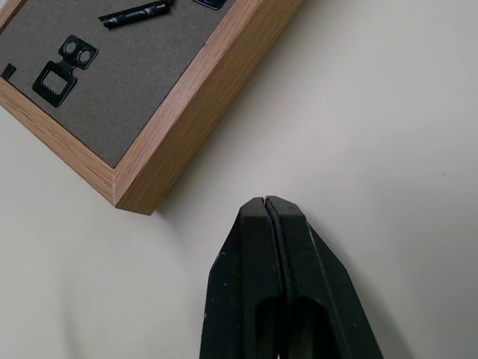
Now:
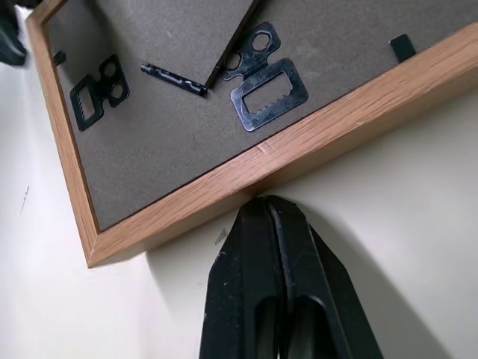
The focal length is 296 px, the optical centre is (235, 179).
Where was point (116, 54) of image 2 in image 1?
moved
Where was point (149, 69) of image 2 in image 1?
moved
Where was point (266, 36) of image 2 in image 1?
out of view
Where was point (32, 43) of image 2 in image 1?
out of view
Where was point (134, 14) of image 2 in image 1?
out of view
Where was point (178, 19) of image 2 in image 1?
out of view
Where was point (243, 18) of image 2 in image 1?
out of view
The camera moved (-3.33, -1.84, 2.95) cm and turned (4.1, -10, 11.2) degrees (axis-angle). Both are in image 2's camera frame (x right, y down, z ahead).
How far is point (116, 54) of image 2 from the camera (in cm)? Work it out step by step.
Same point in image 1: it moved, so can't triangulate
Estimated depth ≈ 11.3 cm
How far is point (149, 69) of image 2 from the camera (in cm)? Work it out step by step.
Same point in image 1: it moved, so can't triangulate
Estimated depth ≈ 10.4 cm
